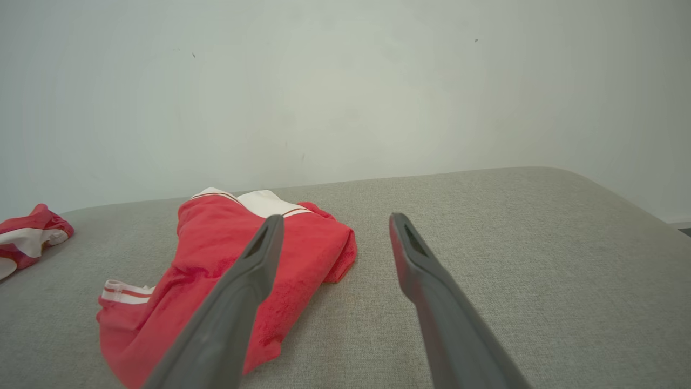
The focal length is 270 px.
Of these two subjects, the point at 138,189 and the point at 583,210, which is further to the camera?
the point at 138,189

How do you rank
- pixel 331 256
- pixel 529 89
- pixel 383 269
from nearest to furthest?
pixel 331 256 < pixel 383 269 < pixel 529 89

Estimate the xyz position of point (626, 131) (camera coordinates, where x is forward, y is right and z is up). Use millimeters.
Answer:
(576, 644, 140)

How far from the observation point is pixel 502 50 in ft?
1.716

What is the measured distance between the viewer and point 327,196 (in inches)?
16.18

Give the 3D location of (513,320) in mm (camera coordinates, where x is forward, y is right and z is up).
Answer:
(202, 131, -99)

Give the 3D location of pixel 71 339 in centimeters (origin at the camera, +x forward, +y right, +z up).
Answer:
(22.6, -24.6, -13.3)

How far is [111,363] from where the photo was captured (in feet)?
0.611

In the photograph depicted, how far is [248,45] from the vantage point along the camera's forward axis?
1.766 feet

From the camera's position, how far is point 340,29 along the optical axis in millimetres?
521

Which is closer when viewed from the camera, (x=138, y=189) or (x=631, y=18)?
(x=631, y=18)

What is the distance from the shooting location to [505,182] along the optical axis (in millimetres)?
399

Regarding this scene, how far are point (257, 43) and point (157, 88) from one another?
0.256 meters

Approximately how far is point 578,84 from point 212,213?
2.381 ft

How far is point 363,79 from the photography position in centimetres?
55.7

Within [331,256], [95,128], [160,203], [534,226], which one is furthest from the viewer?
[95,128]

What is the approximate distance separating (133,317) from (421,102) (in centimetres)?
57.7

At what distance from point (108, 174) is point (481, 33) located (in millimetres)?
950

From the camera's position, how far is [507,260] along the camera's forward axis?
254 millimetres

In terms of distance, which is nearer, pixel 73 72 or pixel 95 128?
pixel 73 72

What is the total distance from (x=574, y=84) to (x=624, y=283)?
509mm

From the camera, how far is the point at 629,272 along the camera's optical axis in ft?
0.747

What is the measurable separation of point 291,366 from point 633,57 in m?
0.821
